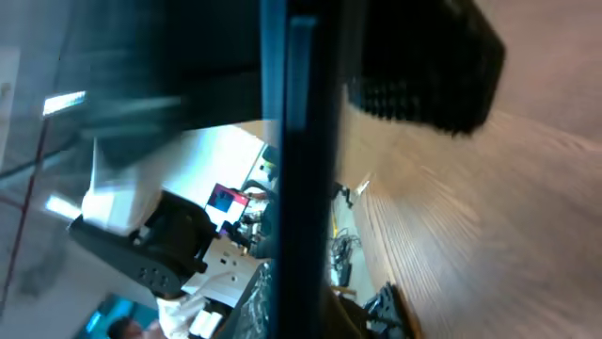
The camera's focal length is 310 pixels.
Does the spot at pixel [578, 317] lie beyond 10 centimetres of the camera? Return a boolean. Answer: true
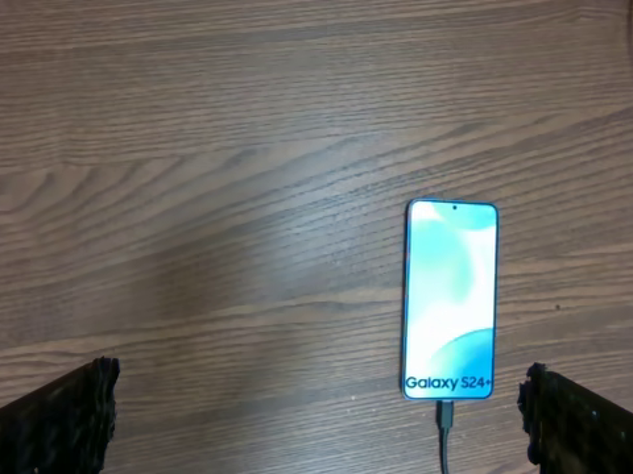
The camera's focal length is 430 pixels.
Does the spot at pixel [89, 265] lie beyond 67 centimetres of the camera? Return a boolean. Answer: false
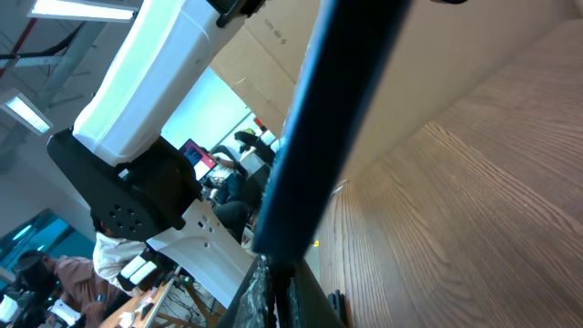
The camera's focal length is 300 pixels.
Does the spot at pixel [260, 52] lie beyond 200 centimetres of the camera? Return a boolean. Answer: false
